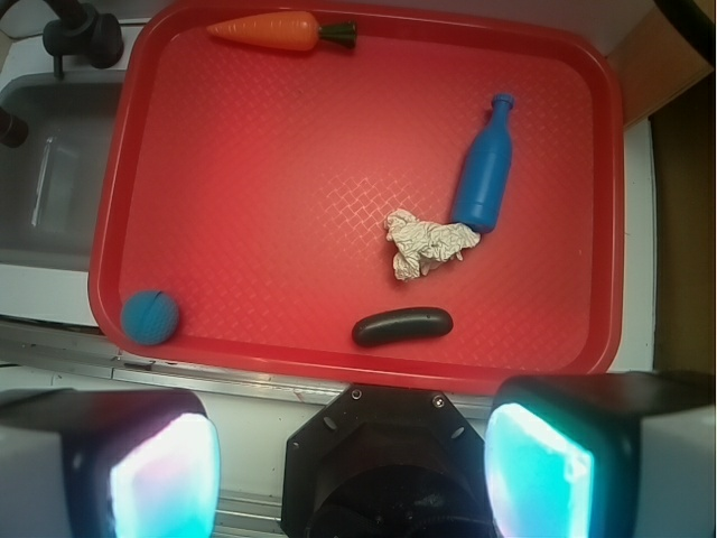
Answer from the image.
**Question:** Give me the range from the camera to the spot at column 355, row 256. Give it in inches. Number only.
**Answer:** 11.4

**Question:** Is there a bottle in this image? (yes/no)
**Answer:** Yes.

**Question:** Locate the crumpled white paper wad and estimate the distance from the camera (inches). Don't guess: give None if it isn't shown.
**Answer:** column 427, row 240, 10.1 inches

**Question:** Is the tray located at column 280, row 169 more distant from the camera than 20 inches? (yes/no)
Don't guess: give None if it isn't shown.
**Answer:** No.

